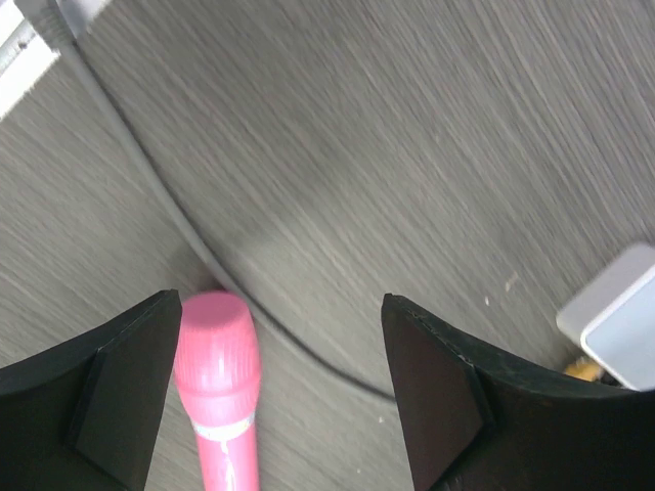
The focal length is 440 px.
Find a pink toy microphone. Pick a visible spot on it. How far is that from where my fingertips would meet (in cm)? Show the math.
Where the fingertips would meet: pixel (277, 301), depth ≈ 14.9 cm
Pink toy microphone: pixel (216, 365), depth ≈ 20.5 cm
Forward = object depth - fingertip depth = 20.5 - 14.9 = 5.6 cm
Right of the fingertips ≈ -3.0 cm
Down from the fingertips ≈ 3.7 cm
Distance = √(forward² + right² + down²) = √(5.6² + (-3.0)² + 3.7²) = 7.4 cm
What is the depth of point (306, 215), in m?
0.228
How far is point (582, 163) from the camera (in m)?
0.233
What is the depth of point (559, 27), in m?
0.205
